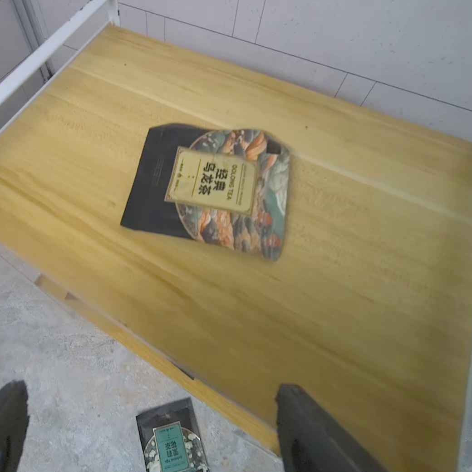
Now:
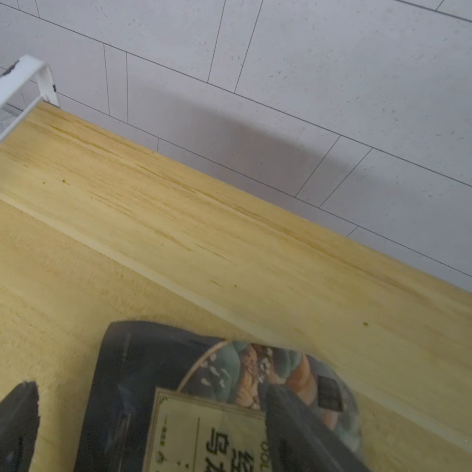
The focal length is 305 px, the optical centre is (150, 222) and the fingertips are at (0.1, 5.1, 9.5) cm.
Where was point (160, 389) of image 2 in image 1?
[180, 147]
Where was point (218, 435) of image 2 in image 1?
[210, 164]
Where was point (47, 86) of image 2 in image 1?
[114, 12]
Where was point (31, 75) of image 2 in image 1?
[106, 0]
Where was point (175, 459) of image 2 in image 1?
[187, 175]
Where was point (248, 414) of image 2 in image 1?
[227, 156]
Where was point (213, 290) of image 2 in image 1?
[214, 113]
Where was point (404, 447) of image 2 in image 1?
[317, 177]
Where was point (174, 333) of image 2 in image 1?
[188, 126]
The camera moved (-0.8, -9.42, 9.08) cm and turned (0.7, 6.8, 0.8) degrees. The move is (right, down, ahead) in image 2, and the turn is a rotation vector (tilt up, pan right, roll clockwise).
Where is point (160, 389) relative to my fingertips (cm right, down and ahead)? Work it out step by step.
Same point in image 1: (180, 147)
Lens distortion: small, but non-square pixels can throw off triangulation
Estimated depth ~ 10.4 cm
Right of the camera ~ 0.4 cm
Down from the camera ~ 5.3 cm
From the fingertips = (right, down, depth) - fingertips = (0.4, 5.3, 10.4) - (0.1, 5.1, 9.5) = (0.3, 0.2, 0.9) cm
If I closed now, would that point be between the fingertips? maybe
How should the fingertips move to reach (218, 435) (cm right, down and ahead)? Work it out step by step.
Same point in image 1: (210, 164)
Lens distortion: small, but non-square pixels can throw off triangulation
Estimated depth ~ 9.8 cm
Right of the camera ~ 2.2 cm
Down from the camera ~ 6.3 cm
From the fingertips = (right, down, depth) - fingertips = (2.2, 6.3, 9.8) - (0.1, 5.1, 9.5) = (2.1, 1.2, 0.3) cm
If I closed now, would that point be between the fingertips? maybe
